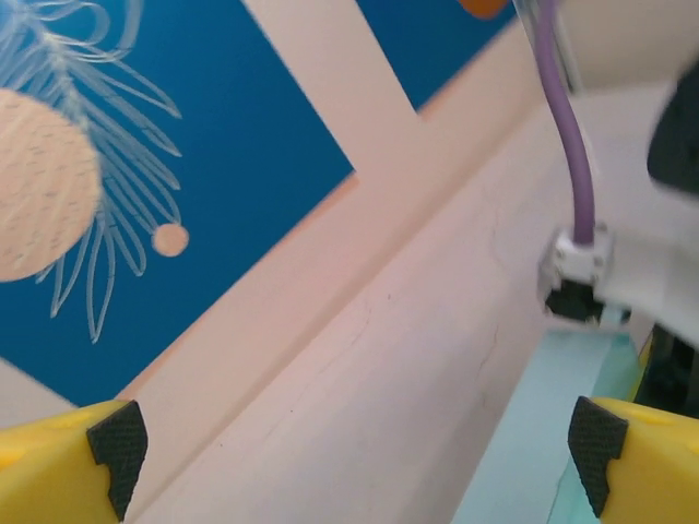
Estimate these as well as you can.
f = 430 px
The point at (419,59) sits 0.589 m from the camera.
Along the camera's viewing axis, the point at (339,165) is 0.557 m out.
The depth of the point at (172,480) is 0.514 m.
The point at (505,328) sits 0.408 m from the camera.
